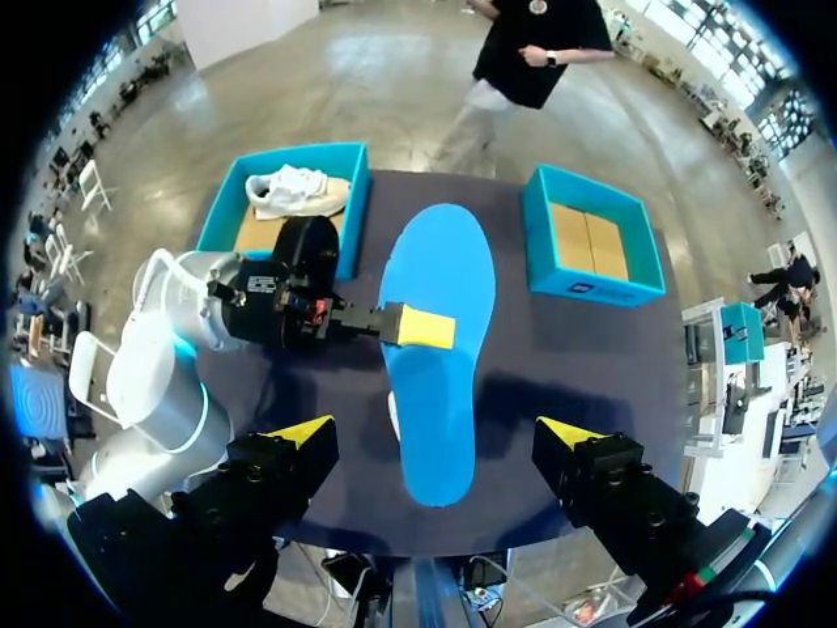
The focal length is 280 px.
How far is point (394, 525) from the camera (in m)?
0.483
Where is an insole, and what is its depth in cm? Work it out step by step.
Pixel: (440, 267)
Edge pixels: (383, 348), (478, 359)
Size in the image = sqrt((478 - 383)**2 + (359 - 348)**2) = 96 px
Actual size ~ 6.9 cm
Distance from the camera = focal length * actual size / size in the image = 280 * 6.9 / 96 = 20.1 cm
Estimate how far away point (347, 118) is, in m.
1.702
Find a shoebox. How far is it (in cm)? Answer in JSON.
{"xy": [625, 247], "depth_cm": 69.6}
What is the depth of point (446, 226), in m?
0.220
